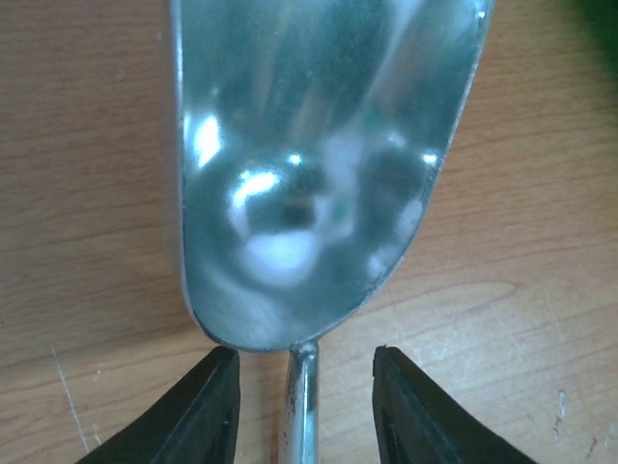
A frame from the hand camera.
In camera coordinates, the table at column 87, row 193 has a depth of 3.9 inches.
In this image, the depth of point column 91, row 259 is roughly 4.0 inches.
The range from the camera to the scoop at column 309, row 164 is 4.3 inches.
Point column 55, row 20 lies at roughly 3.6 inches from the camera.
From where the picture was taken, point column 317, row 64 is about 4.0 inches away.
